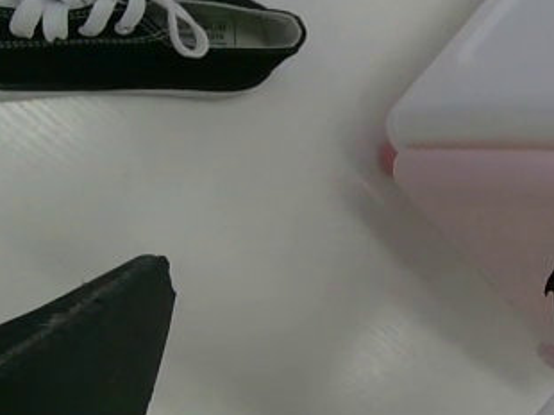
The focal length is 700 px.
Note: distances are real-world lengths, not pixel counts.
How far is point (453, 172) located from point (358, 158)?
0.150m

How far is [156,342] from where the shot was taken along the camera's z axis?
14.7cm

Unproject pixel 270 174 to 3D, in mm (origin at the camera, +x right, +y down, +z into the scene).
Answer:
(-3, -22, 479)

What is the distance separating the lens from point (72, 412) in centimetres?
11.1

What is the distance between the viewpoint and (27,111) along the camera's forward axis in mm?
423

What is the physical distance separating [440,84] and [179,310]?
0.218m

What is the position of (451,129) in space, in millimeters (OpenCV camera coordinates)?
(91, -40, 355)

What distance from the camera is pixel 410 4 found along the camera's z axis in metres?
0.507

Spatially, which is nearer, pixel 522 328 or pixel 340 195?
pixel 340 195

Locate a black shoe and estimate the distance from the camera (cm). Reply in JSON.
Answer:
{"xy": [65, 20], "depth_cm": 35.3}

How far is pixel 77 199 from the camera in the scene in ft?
1.432

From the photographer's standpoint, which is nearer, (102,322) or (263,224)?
(102,322)

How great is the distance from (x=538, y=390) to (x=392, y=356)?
15.6 cm

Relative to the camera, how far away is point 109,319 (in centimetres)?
12.5

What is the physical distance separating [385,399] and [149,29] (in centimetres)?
31.7

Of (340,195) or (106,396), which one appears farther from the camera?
(340,195)

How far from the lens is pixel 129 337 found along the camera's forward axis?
0.434ft

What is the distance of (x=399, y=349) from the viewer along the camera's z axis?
52.5 centimetres
